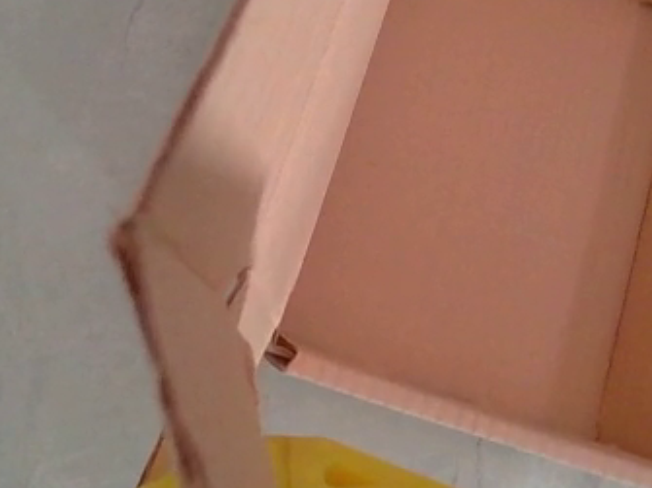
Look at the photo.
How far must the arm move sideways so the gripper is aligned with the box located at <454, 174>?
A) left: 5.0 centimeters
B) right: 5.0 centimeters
B)
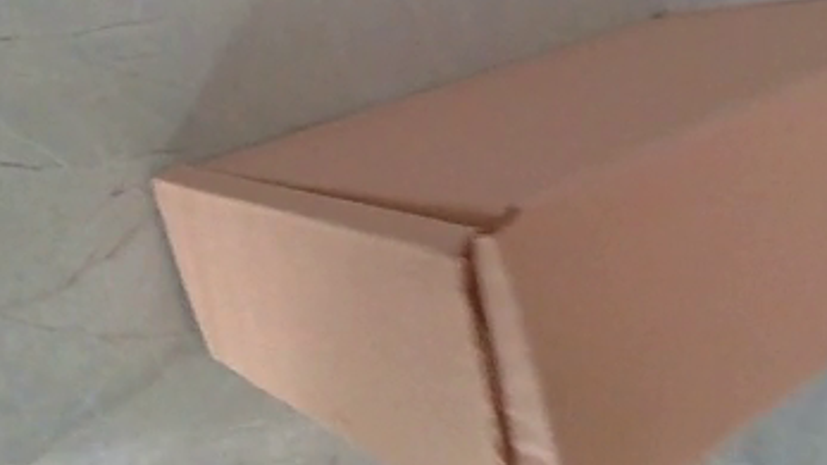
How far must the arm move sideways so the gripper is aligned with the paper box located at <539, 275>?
right: 1.1 centimeters
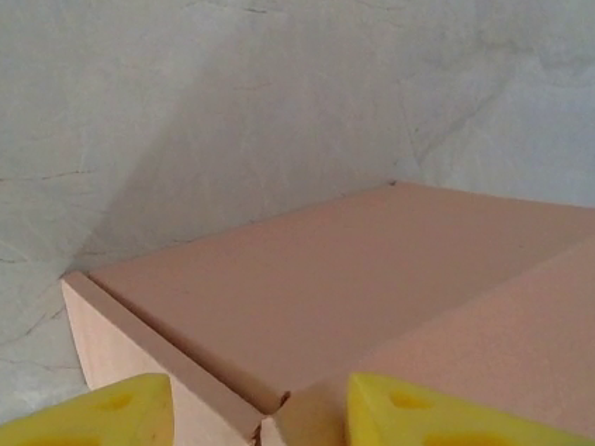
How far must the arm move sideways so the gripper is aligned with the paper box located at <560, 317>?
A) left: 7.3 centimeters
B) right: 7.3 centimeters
B)
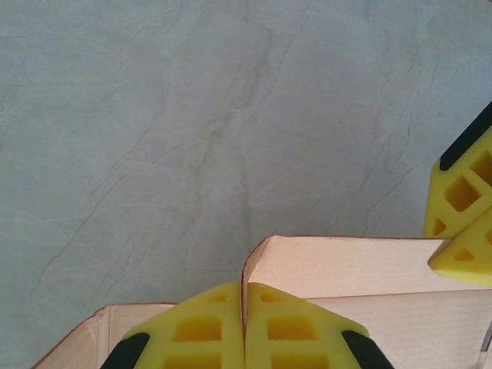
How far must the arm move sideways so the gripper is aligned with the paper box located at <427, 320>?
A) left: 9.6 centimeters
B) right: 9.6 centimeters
B)
